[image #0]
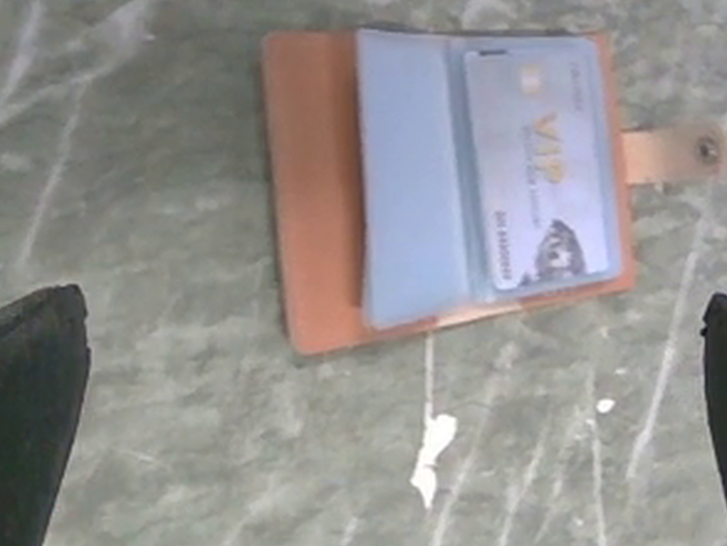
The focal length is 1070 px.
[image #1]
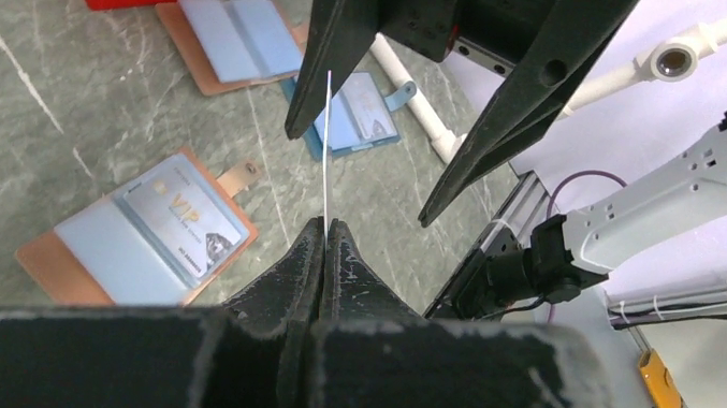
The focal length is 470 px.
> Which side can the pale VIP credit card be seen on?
left
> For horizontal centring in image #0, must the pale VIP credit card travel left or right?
left
